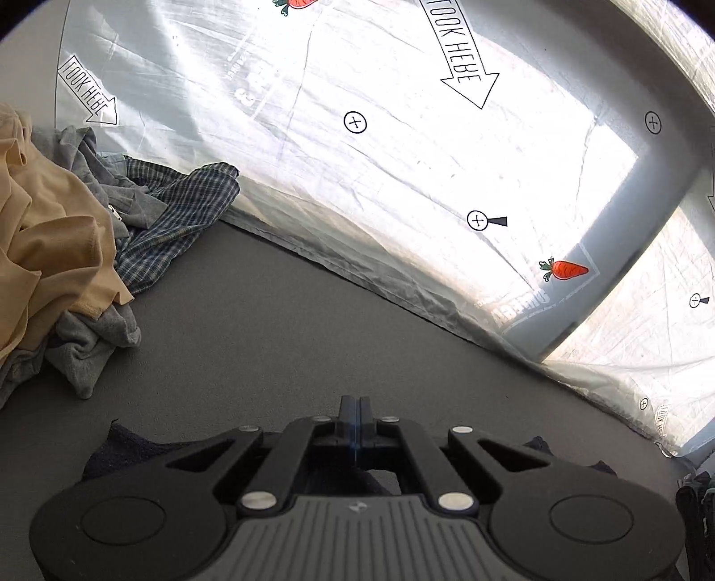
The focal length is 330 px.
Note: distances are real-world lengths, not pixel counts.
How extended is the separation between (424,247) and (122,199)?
1.288 feet

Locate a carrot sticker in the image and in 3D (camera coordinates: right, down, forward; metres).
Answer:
(565, 269), at (0.282, -0.076, 0.383)

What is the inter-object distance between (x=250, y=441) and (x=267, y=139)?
0.408 m

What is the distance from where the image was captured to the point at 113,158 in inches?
13.59

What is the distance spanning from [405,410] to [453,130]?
310 mm

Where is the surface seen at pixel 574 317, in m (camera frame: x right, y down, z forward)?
(0.323, -0.011, 0.418)

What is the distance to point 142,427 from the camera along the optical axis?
0.209m

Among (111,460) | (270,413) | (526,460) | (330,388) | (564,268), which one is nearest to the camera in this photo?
(526,460)

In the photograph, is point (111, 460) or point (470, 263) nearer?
point (111, 460)

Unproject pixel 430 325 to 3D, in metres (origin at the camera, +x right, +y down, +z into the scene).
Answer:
(0.101, 0.000, 0.451)

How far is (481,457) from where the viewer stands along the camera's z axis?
0.077 meters

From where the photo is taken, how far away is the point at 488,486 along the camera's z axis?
6.8 centimetres

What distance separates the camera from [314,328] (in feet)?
1.174

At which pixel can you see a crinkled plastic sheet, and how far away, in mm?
(379, 188), 392 mm

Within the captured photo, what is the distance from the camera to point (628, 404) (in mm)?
513

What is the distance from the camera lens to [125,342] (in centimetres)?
22.0

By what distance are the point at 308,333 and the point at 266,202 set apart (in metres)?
0.209

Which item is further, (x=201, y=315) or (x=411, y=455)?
(x=201, y=315)

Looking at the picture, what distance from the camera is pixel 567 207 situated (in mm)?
330
